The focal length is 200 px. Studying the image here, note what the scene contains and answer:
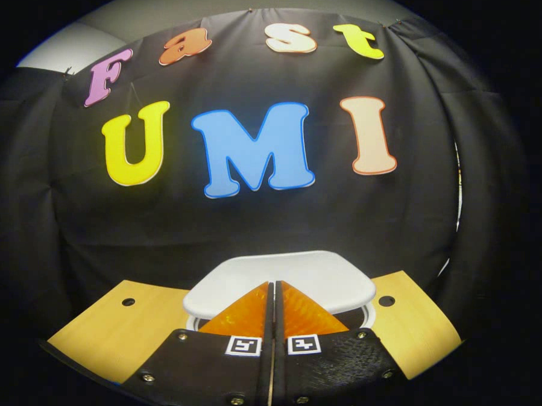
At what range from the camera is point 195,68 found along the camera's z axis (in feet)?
1.429

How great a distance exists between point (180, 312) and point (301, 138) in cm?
66.8

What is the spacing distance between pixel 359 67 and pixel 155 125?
2.356 feet

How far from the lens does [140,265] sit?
0.540 metres

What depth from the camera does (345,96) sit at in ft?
1.578

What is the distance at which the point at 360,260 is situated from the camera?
58.6cm

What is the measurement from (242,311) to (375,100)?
0.703m

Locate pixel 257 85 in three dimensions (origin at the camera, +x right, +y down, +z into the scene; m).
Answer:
(-0.044, -0.395, 0.468)

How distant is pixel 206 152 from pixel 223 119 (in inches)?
4.59

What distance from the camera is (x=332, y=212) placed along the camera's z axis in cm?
55.2

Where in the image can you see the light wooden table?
[418,331]

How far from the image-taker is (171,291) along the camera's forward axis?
511 mm

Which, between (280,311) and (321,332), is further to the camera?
(280,311)

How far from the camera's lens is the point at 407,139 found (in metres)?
0.501

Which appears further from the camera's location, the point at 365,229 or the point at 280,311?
the point at 365,229

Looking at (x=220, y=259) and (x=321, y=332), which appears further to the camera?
(x=220, y=259)

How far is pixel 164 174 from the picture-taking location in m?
0.492

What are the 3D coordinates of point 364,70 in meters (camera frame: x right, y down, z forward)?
(0.328, -0.539, 0.456)
